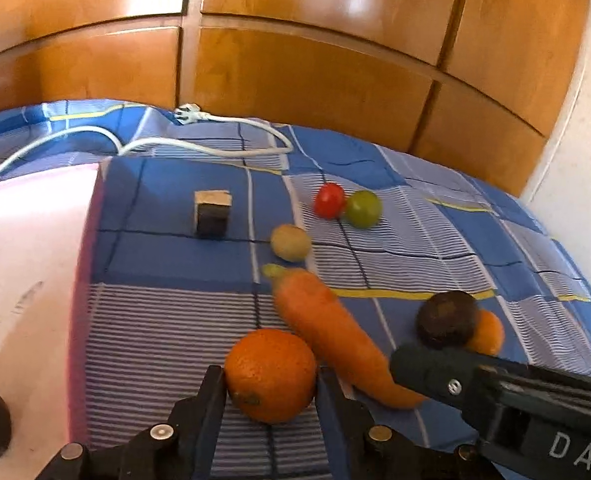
1. Tell me the distance from the viewpoint to point (504, 150). Answer in inches. Use a full sentence.
The distance from the camera to point (504, 150) comes out to 21 inches.
2. How far is point (45, 140) to point (504, 150) in inches? Use a full sentence.
Point (45, 140) and point (504, 150) sit about 32 inches from each other.
3. Looking at this photo, is point (134, 132) farther from the camera than point (373, 150)? Return a boolean.
False
4. Out of point (258, 271) and point (69, 455), which one is the farther away? Use a full sentence.
Looking at point (258, 271) and point (69, 455), the one further back is point (258, 271).
5. Next: point (270, 459) or point (45, 140), which is closer to the camera? Use a full sentence.
When point (270, 459) and point (45, 140) are compared by distance to the camera, the closer is point (270, 459).
6. How far do you reckon point (134, 132) is from point (270, 459) in inches? Use a full sentence.
A straight line from point (134, 132) to point (270, 459) would be 14 inches long.
